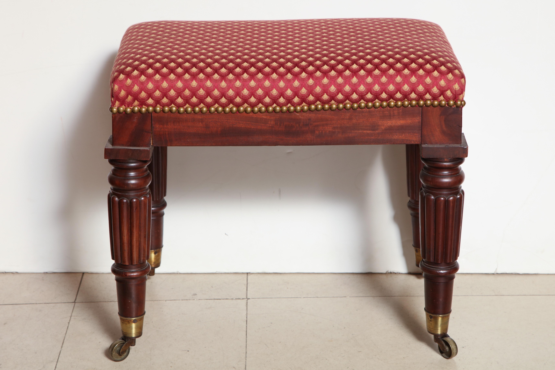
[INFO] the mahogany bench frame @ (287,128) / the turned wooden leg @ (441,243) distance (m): 0.29
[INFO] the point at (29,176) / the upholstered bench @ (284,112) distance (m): 0.63
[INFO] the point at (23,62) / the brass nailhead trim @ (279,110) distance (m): 0.57
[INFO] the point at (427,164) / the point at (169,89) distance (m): 0.39
